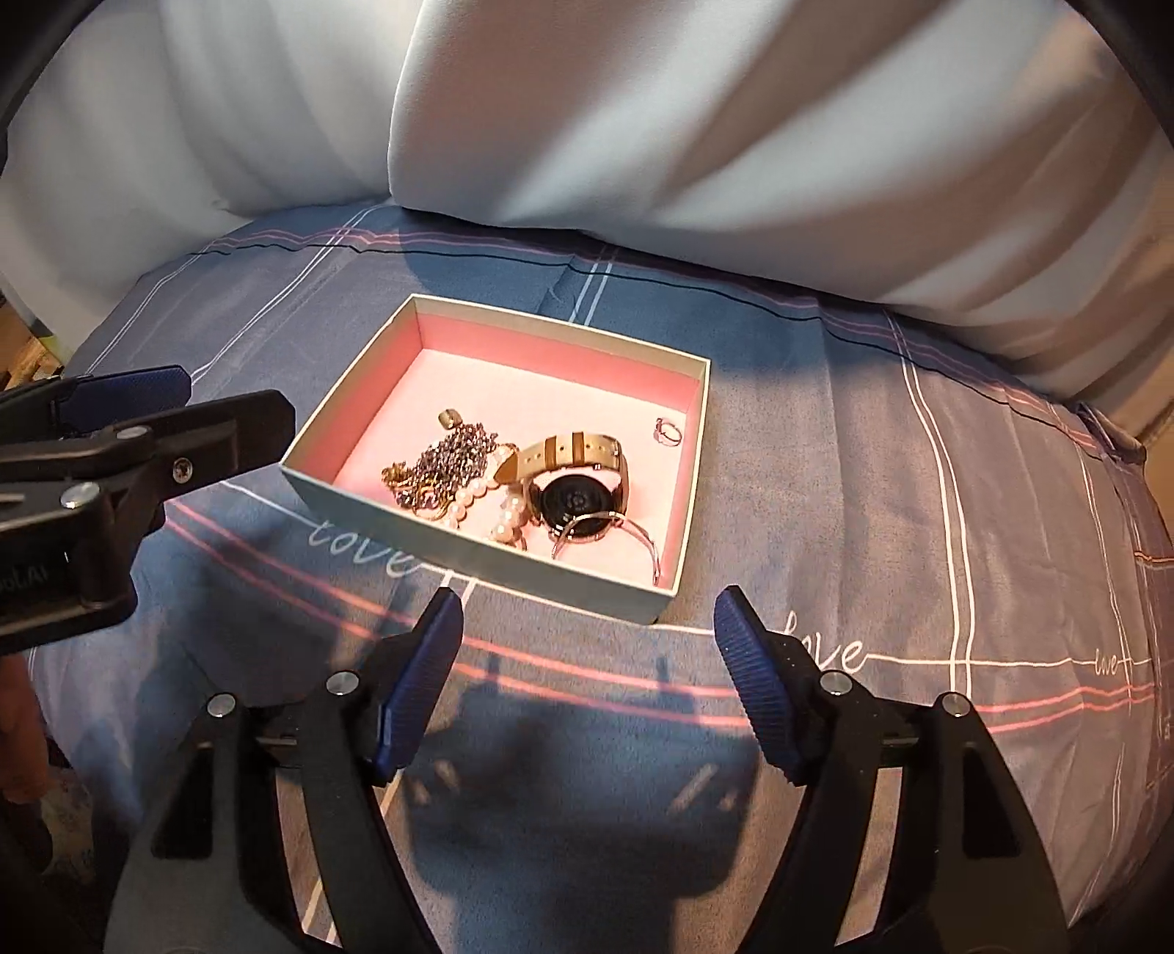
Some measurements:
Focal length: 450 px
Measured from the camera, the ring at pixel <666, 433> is 29 cm away.
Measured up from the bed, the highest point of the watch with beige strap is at 5 cm.
